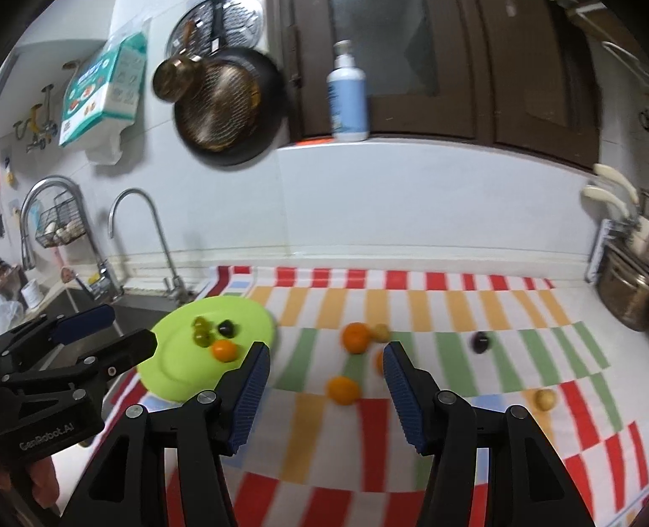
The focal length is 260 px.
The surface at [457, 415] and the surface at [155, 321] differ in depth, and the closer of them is the surface at [457, 415].
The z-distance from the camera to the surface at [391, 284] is 457 mm.
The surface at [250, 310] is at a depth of 397 mm.
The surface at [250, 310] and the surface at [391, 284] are 248 mm apart.
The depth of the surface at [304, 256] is 495 mm.
